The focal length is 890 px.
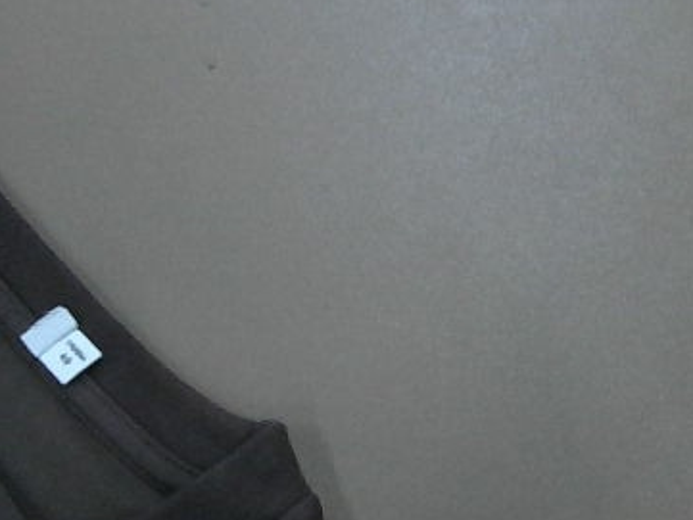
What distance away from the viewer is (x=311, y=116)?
0.771 feet

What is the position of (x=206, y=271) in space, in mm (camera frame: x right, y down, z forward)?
(-35, 3, 222)

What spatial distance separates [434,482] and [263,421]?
0.042 m

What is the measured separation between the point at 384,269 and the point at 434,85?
0.172 feet

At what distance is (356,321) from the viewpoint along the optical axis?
21.3 cm

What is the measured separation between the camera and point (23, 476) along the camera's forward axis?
208 millimetres

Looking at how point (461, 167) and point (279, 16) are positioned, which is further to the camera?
point (279, 16)

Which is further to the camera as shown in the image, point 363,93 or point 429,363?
point 363,93

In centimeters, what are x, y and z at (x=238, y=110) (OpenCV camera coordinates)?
(-2.9, -4.0, 23.8)

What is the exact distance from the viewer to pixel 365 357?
21.0 centimetres

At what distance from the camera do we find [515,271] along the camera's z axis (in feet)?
0.700

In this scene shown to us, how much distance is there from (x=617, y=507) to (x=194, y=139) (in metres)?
0.138

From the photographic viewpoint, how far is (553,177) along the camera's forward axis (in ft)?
0.725

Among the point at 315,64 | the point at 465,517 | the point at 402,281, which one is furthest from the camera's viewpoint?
the point at 315,64

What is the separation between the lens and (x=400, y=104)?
233 mm

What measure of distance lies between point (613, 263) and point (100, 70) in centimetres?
14.7

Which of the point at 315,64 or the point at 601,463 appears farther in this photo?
the point at 315,64

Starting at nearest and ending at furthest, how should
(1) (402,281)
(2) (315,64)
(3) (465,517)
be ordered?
(3) (465,517) → (1) (402,281) → (2) (315,64)

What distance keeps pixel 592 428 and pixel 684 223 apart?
2.14 inches

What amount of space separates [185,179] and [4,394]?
7.1 centimetres

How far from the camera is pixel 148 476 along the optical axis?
20.4cm

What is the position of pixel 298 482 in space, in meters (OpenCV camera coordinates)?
(-0.011, 0.051, 0.200)

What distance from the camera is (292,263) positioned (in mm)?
220
